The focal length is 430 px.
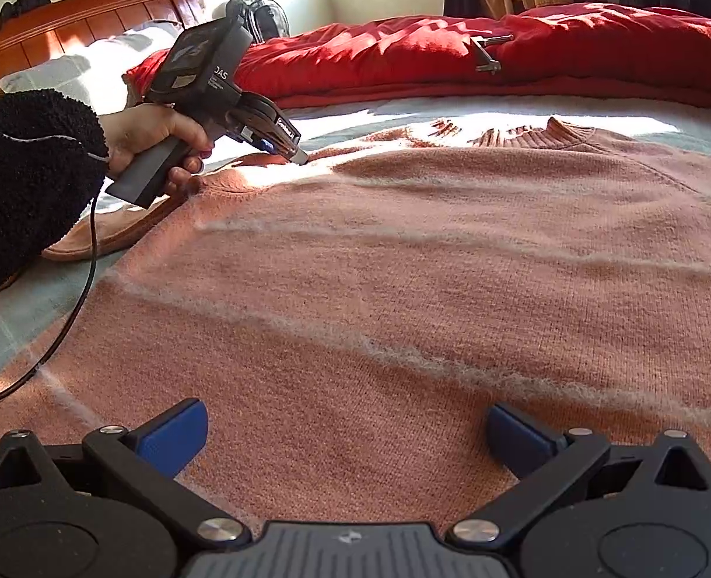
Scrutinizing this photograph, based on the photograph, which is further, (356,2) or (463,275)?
(356,2)

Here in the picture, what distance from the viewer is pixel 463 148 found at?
1.084 ft

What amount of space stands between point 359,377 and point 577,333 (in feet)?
0.299

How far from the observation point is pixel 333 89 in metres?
0.751

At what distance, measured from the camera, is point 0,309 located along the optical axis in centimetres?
33.0

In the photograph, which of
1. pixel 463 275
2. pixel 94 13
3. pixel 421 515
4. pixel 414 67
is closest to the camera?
pixel 421 515

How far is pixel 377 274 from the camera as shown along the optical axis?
0.226 metres

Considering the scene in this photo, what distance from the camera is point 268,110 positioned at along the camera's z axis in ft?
1.164

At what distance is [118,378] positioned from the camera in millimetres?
201

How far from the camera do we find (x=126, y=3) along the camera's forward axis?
1131mm

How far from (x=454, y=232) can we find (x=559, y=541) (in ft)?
0.669

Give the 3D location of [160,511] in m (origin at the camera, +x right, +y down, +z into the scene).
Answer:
(-0.032, 0.036, 0.058)

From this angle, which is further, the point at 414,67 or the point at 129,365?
the point at 414,67

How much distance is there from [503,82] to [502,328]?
0.565 metres

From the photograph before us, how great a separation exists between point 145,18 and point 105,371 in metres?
1.543

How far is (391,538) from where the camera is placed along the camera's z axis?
0.175 ft

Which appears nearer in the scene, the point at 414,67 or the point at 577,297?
the point at 577,297

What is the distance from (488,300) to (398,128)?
316 mm

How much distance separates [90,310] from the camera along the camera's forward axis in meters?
0.267

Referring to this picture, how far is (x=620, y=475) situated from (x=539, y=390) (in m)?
0.069

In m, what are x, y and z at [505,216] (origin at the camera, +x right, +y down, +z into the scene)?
(0.092, -0.045, 0.255)

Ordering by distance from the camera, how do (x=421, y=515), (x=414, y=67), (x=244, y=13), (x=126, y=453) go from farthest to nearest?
1. (x=244, y=13)
2. (x=414, y=67)
3. (x=421, y=515)
4. (x=126, y=453)

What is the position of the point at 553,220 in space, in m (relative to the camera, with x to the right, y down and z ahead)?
(0.119, -0.041, 0.239)
